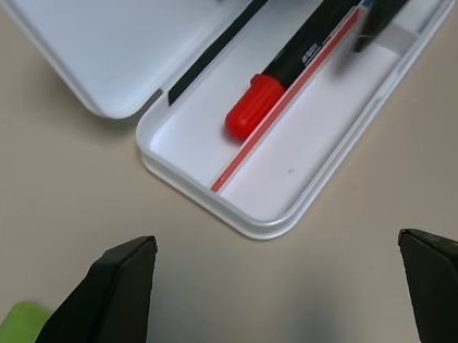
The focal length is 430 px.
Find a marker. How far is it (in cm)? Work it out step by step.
Location: (269, 86)
Edges: (287, 42), (310, 62)
Size in pixels = sqrt((310 - 287)^2 + (62 - 42)^2) = 30 px
Real size: about 1.6 cm
Distance = focal length * real size / size in pixels = 430 * 1.6 / 30 = 22.9 cm
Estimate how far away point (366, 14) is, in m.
0.237
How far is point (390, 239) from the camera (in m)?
0.196
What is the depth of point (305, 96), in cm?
22.2
